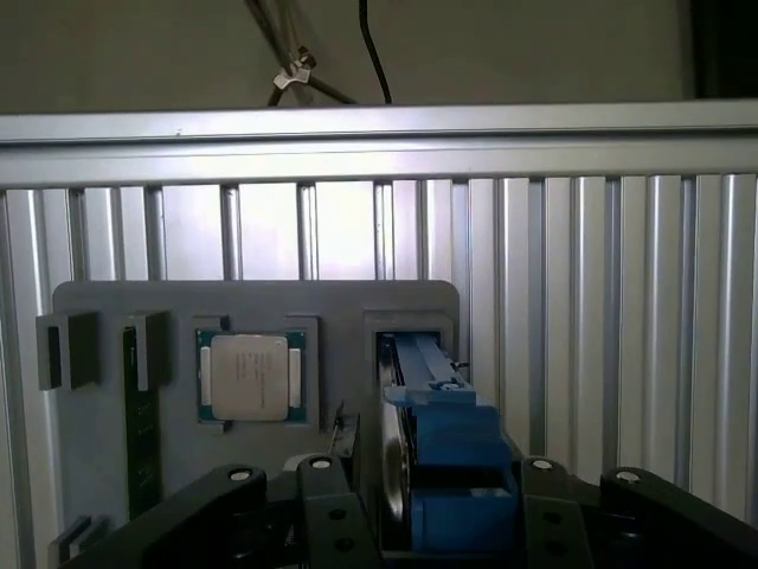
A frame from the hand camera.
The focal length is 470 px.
### Determine whether the small silver chip located at (249, 362) is narrower than 60mm. (yes/no)
yes

